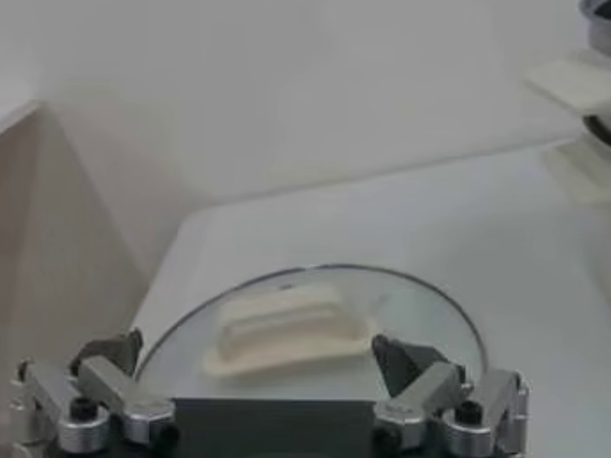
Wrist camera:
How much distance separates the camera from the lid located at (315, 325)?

441 mm

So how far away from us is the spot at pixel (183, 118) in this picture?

750 mm

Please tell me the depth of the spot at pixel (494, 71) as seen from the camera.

703 mm

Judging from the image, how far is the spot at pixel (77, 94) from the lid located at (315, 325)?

502 mm

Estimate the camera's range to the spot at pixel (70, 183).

804 mm

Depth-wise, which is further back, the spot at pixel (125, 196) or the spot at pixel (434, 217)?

the spot at pixel (125, 196)

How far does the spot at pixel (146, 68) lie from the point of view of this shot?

724 mm

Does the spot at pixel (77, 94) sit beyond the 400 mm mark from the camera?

yes

